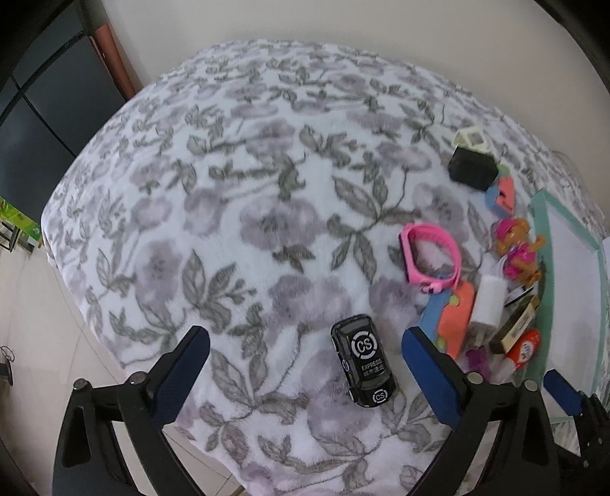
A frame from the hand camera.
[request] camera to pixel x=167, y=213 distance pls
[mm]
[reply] 225
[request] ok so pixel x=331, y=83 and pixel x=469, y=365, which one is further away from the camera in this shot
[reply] pixel x=331, y=83
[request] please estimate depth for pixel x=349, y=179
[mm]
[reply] 225
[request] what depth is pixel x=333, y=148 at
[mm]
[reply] 240
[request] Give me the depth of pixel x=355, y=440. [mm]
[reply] 146
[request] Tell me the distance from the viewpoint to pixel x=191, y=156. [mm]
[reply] 252
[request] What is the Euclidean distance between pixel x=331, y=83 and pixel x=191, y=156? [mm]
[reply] 245
